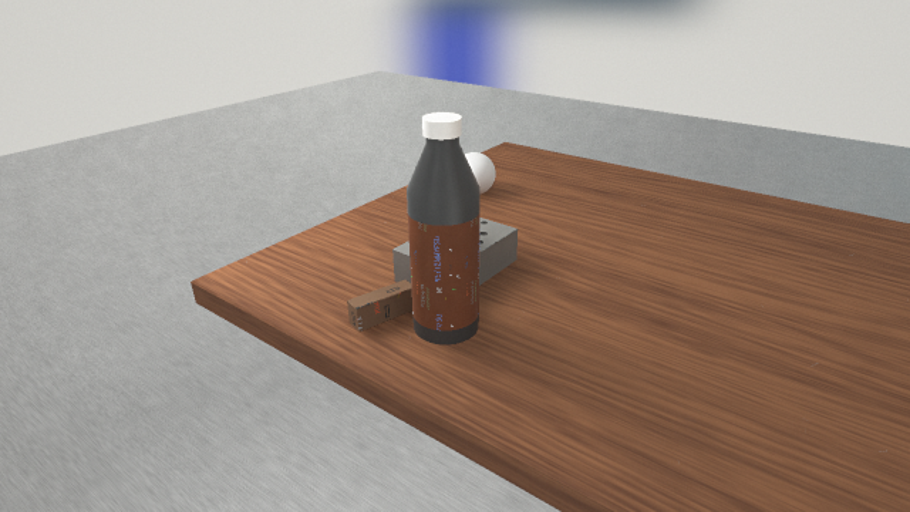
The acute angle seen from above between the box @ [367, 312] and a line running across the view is 36°.
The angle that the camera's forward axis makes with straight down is 62°.
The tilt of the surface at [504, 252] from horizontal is 90°.
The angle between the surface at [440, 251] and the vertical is 0°.
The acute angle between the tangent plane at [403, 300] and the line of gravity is 1°.
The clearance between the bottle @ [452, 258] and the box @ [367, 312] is 0.009 meters.
